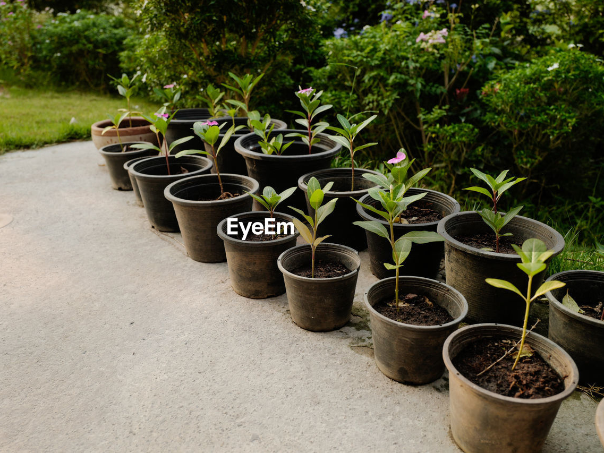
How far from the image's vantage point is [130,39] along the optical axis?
21.1 ft

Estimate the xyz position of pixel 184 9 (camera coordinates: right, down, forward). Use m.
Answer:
(-0.91, -1.69, 3.51)

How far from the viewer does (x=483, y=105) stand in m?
3.52

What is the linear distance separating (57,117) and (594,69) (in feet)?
18.3

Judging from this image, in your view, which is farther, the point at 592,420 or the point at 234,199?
the point at 234,199

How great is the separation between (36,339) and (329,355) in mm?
1239

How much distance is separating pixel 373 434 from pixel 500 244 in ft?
3.38

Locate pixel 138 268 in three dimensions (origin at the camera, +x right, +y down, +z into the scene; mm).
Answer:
(-888, 228, 2460)

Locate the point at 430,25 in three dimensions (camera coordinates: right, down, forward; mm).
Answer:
(1037, -1629, 3605)

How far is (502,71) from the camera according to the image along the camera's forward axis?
10.9ft

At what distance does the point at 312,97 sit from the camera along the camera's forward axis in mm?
4034

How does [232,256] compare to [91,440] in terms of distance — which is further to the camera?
[232,256]

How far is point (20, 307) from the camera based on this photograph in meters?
2.13

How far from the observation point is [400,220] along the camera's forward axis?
2.16 metres

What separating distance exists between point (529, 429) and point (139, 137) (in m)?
3.49

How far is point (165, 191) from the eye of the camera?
8.32 feet

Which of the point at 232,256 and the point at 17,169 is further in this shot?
the point at 17,169

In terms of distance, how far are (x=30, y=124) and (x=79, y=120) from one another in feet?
1.68

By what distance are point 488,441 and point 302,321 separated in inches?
34.2

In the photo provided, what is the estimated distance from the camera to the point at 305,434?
144 centimetres

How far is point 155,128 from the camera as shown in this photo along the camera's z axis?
10.2 ft

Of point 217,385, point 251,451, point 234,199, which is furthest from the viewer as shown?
point 234,199

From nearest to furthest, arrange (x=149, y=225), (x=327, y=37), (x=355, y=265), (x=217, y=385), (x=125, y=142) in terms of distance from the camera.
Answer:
(x=217, y=385), (x=355, y=265), (x=149, y=225), (x=125, y=142), (x=327, y=37)
